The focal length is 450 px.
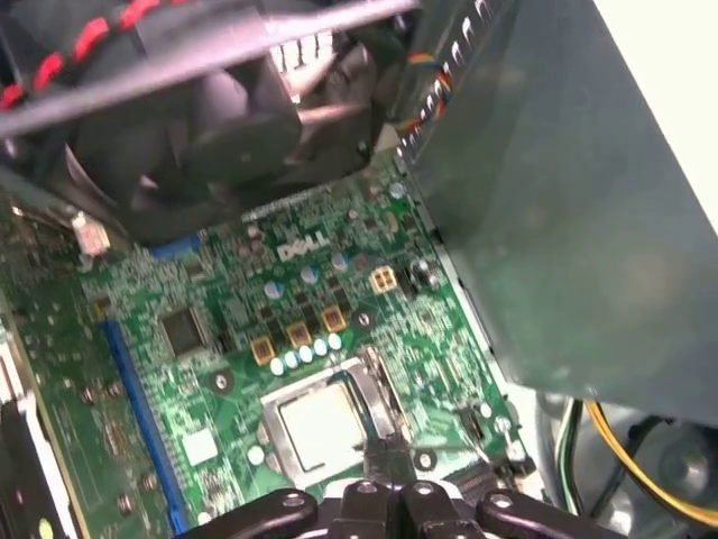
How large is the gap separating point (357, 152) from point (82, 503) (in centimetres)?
14.9

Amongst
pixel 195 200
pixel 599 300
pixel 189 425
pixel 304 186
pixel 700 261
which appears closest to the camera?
pixel 700 261

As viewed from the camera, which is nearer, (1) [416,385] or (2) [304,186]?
(2) [304,186]

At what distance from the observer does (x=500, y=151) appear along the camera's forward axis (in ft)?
0.523

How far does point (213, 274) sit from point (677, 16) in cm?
19.7

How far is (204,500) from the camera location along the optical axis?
0.668 feet

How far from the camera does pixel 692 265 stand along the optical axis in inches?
4.08

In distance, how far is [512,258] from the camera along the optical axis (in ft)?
0.598

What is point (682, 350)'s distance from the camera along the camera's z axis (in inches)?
4.57

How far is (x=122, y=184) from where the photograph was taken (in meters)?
0.132

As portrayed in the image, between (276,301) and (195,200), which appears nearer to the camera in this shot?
(195,200)

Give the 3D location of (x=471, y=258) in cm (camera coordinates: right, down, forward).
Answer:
(5.5, -0.8, 21.9)

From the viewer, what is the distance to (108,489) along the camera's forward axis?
15.3 cm

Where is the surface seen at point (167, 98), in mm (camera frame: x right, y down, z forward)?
(-46, -42, 105)

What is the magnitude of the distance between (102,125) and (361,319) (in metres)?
0.148

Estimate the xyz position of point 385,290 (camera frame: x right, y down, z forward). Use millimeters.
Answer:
(13, 8, 228)

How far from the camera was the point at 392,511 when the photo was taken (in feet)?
0.340

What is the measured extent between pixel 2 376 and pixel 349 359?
135mm

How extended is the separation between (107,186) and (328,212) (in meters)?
0.119

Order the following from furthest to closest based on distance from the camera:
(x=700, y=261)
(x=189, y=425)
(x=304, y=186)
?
(x=189, y=425), (x=304, y=186), (x=700, y=261)

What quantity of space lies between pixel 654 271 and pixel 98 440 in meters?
0.187

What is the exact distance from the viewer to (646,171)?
10.5 centimetres

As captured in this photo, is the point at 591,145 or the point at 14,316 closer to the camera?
the point at 591,145
